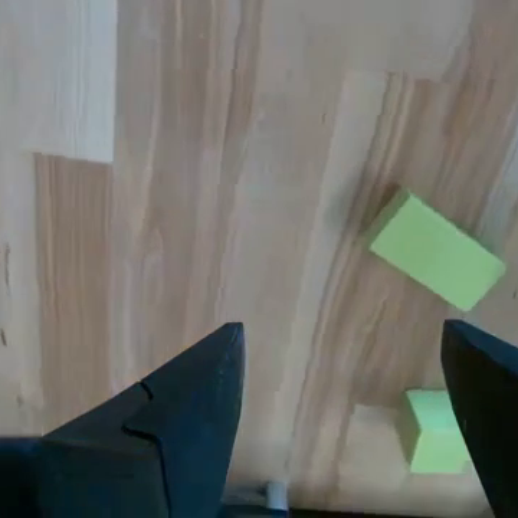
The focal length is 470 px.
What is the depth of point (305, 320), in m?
0.24
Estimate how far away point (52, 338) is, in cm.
23.3
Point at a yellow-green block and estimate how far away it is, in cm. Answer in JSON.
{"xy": [420, 243], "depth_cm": 20.7}
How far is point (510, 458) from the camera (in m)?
0.08
